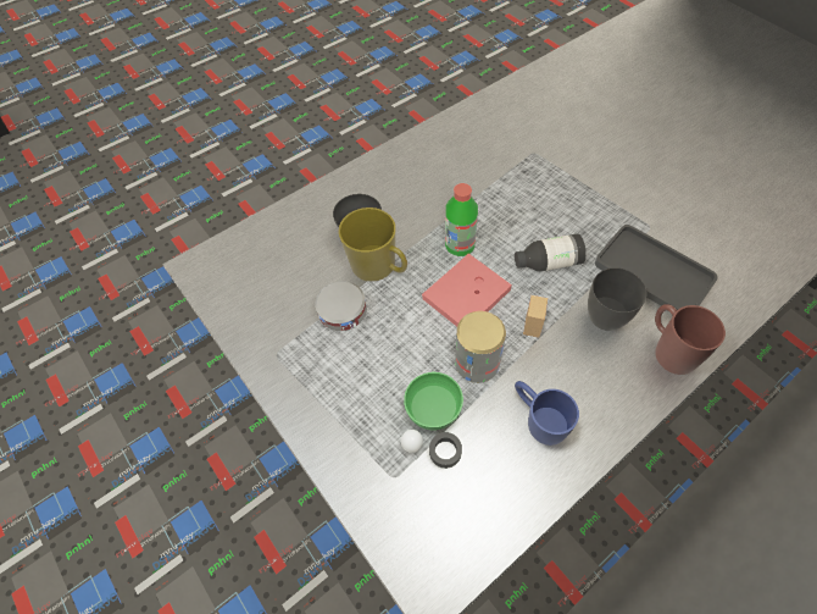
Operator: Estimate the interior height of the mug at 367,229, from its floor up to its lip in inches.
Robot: 3.6 inches
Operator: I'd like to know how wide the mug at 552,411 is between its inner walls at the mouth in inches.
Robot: 2.5 inches
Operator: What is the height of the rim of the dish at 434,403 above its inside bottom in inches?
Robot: 1.2 inches
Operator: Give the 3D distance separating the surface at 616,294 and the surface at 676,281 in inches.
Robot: 4.9 inches
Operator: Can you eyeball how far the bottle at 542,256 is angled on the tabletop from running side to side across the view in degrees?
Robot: 11°
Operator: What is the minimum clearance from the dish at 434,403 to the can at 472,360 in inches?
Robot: 0.9 inches
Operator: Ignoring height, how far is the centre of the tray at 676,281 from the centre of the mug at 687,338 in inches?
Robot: 6.7 inches
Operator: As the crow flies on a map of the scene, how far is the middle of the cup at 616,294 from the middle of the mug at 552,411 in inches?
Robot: 9.2 inches
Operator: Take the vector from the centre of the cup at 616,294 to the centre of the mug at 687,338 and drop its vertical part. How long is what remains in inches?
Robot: 5.1 inches
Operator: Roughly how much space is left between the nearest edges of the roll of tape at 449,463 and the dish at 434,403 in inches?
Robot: 0.2 inches
